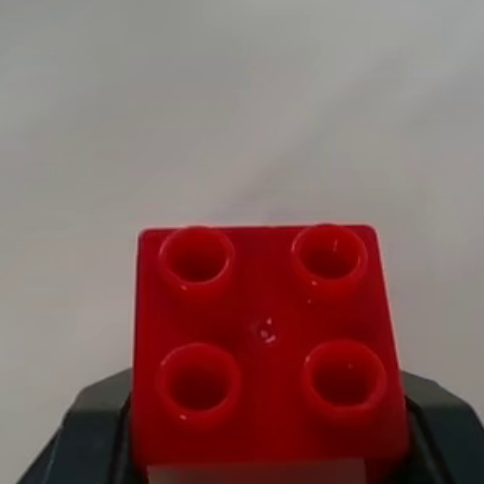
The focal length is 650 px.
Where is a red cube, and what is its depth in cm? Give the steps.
Location: (270, 407)
Edges: (135, 374), (398, 371)
Size in the image = sqrt((398 - 135)^2 + (374 - 371)^2) = 263 px
Actual size: about 3.0 cm
Depth = focal length * actual size / size in the image = 650 * 3.0 / 263 = 7.4 cm
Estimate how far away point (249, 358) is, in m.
0.075
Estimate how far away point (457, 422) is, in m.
0.072
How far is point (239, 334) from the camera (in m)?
0.077
